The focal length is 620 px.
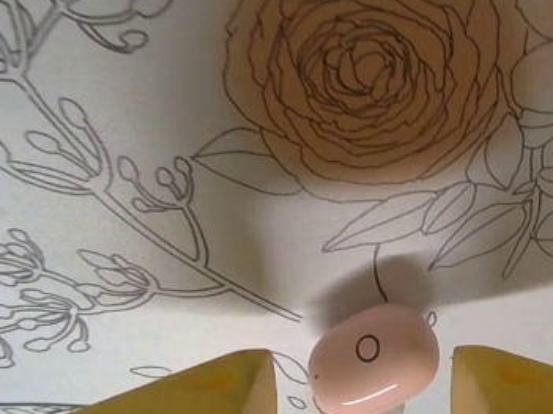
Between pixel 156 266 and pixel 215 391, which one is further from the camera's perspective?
pixel 156 266

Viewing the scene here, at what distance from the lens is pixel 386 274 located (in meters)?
0.100

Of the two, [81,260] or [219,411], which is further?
[81,260]

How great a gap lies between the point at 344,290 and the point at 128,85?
4.7cm

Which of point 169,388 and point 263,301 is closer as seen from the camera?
point 169,388

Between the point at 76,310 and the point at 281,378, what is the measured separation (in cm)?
3.7

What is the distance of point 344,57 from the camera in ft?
0.259

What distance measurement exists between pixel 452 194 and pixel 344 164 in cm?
1.7

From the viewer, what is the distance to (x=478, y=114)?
0.082m

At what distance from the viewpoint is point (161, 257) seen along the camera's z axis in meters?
0.100

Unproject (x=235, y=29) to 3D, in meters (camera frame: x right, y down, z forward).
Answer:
(-0.005, -0.023, 0.078)

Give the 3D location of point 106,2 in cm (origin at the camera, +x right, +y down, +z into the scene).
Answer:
(-2.1, -2.5, 7.7)

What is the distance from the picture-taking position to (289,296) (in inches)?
4.08

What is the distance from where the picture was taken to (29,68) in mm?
83

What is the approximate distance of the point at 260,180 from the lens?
9.1cm

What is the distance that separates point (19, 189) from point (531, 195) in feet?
0.248

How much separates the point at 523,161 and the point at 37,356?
8.8cm

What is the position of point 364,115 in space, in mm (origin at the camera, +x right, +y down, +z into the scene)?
(12, -13, 84)

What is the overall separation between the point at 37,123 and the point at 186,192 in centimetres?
2.2

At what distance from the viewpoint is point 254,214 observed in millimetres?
95

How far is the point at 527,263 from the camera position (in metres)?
0.097
